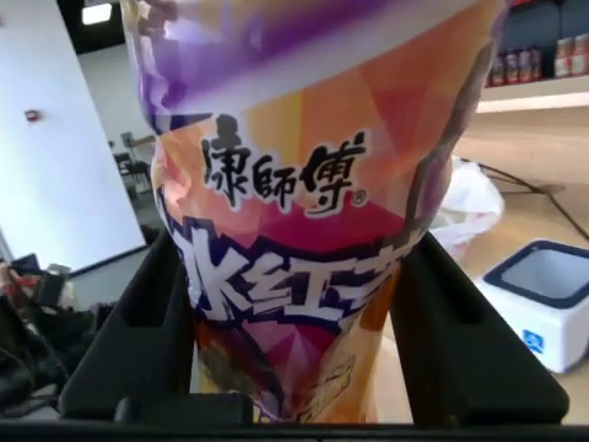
[request] What is the distance between the camera and the surface at (171, 301)?
[reply] Estimated at 8.4 cm.
[request] What's the spatial distance between the bottle at (298, 221) and the surface at (571, 47)?
[reply] roughly 227.1 cm
[request] Is the camera closer to the surface at (508, 170) than to the surface at (344, 281)?
[reply] No
[request] Between the surface at (572, 150) and the surface at (344, 281), what's the distance?
[reply] ~78.9 cm
[request] From the camera, how far is the surface at (572, 150)?
[reply] About 70.6 cm.
